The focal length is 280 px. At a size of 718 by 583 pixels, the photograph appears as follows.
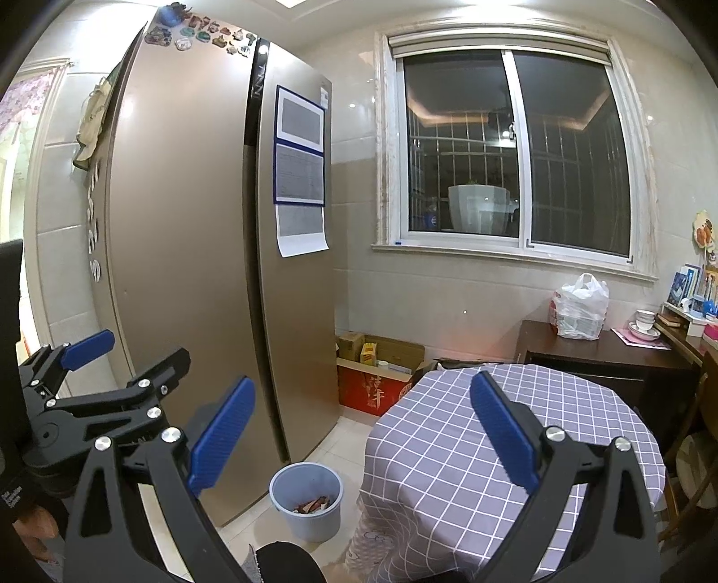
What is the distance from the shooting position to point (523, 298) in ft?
3.989

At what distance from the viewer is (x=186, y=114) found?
0.493 meters

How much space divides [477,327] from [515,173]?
87.7cm

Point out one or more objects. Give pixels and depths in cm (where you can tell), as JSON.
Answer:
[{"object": "barred window", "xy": [515, 148]}, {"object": "purple checked cloth", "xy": [465, 456], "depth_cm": 37.7}]

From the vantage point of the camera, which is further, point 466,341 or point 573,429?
point 466,341

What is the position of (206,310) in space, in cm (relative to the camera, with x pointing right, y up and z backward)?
(-42.9, -2.9, -68.6)

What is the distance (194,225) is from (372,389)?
1.226 m

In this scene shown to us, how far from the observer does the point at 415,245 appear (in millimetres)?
1416

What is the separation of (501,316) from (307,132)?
1242mm

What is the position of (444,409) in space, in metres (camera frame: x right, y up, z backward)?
(0.167, -0.220, -0.509)

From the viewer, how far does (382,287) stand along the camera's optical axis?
1.592 m

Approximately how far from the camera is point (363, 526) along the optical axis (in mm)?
413

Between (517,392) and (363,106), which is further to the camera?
(363,106)

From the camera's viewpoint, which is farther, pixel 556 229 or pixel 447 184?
pixel 447 184

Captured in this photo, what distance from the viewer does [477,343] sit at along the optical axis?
1.387 meters

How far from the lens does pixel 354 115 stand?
1.403 meters

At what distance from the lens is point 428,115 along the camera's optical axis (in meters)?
1.351

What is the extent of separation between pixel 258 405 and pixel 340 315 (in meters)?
0.954
